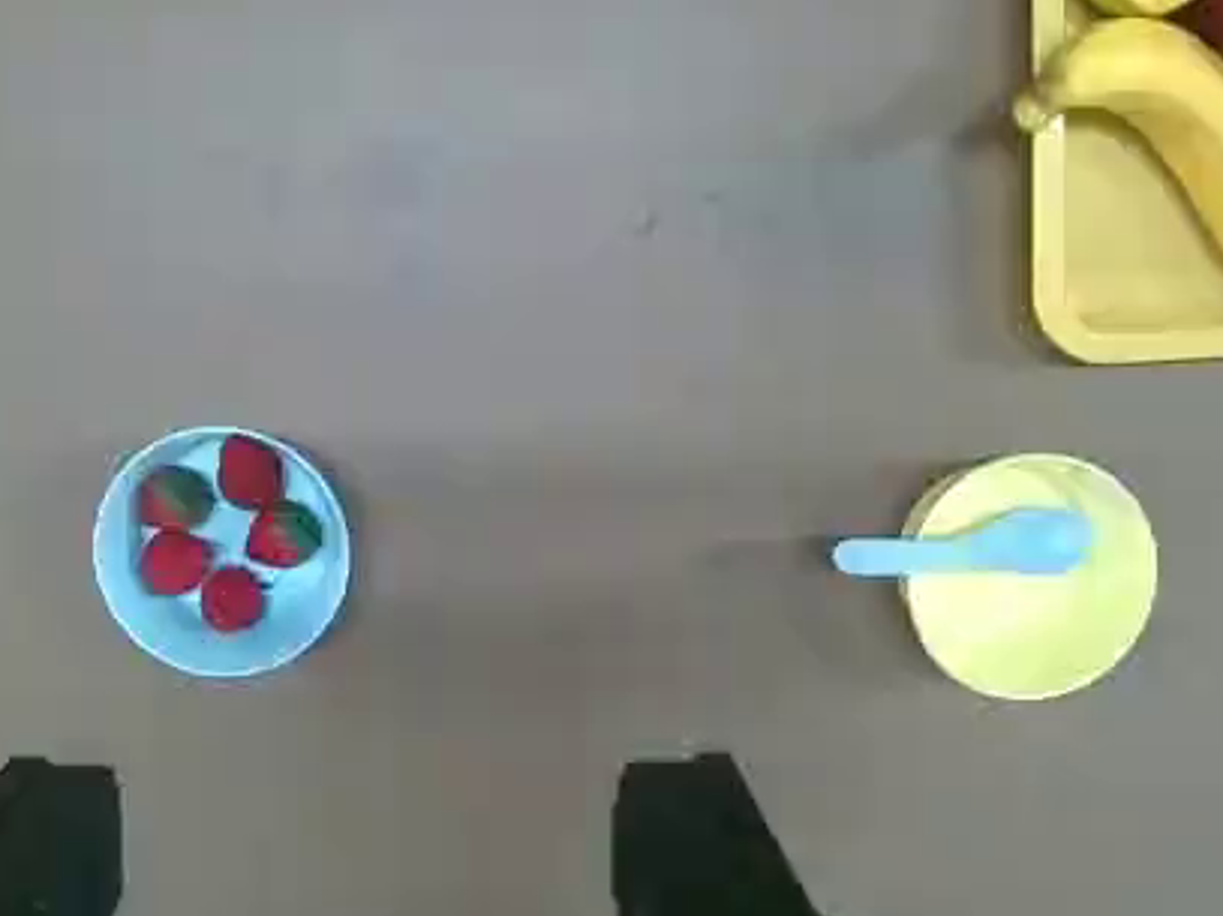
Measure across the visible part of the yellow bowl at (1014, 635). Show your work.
True size ~ 11.0 cm
Opposite edges: (914, 576), (1155, 576)
Size in the image = 1155 - 914 = 241 px
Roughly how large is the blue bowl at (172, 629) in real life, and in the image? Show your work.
True size ~ 12.0 cm
Opposite edges: (94, 552), (350, 552)
Size in the image = 350 - 94 = 256 px
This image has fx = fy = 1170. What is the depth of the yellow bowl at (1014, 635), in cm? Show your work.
Distance from the camera = focal length * true size / size in the image = 1170 * 11.0 / 241 = 53.4 cm
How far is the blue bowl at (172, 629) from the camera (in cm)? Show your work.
Distance from the camera = focal length * true size / size in the image = 1170 * 12.0 / 256 = 54.8 cm
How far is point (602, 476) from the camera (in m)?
0.584
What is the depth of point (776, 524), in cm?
58.7
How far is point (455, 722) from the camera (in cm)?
60.0
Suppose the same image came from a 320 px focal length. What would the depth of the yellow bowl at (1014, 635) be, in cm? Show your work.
Distance from the camera = focal length * true size / size in the image = 320 * 11.0 / 241 = 14.6 cm
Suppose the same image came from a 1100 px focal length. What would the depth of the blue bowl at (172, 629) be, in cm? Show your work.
Distance from the camera = focal length * true size / size in the image = 1100 * 12.0 / 256 = 51.6 cm
